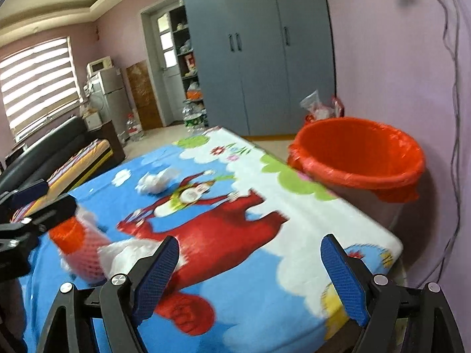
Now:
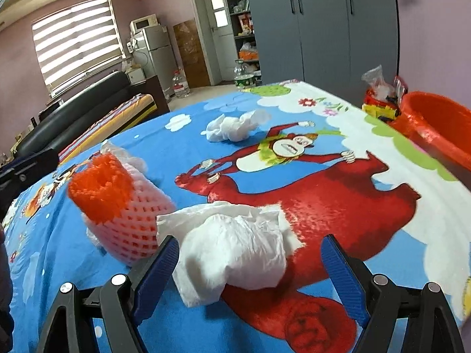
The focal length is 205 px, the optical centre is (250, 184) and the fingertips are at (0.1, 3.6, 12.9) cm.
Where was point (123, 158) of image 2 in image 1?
[80, 212]
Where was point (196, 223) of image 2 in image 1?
[118, 251]
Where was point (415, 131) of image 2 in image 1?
[298, 163]
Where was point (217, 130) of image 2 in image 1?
[143, 185]
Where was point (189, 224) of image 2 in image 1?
[115, 252]
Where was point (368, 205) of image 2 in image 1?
[237, 232]
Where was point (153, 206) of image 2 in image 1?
[98, 243]
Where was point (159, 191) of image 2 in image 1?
[102, 234]
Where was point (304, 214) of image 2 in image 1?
[190, 243]
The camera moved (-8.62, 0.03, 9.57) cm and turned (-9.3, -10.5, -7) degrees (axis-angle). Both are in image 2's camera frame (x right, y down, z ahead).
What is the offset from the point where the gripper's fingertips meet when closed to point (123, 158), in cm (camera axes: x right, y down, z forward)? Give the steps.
Match in image 1: (80, 212)
Lens distortion: too large to triangulate
Depth by eye ~ 22.1 cm
Right of the camera ~ -16.1 cm
Down from the camera ~ -3.3 cm
From the fingertips = (right, down, depth) - fingertips = (-16.1, -3.3, 22.1) - (0.1, 3.6, 12.9) = (-16.2, -6.9, 9.2) cm
Between the fingers? no
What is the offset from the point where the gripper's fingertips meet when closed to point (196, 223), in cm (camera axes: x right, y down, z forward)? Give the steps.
Match in image 1: (118, 251)
Lens distortion: too large to triangulate
Depth by eye ~ 13.6 cm
Right of the camera ~ -3.7 cm
Down from the camera ~ 2.7 cm
From the fingertips = (right, down, depth) - fingertips = (-3.7, 2.7, 13.6) - (0.1, 3.6, 12.9) = (-3.8, -0.9, 0.7) cm
Between the fingers? maybe
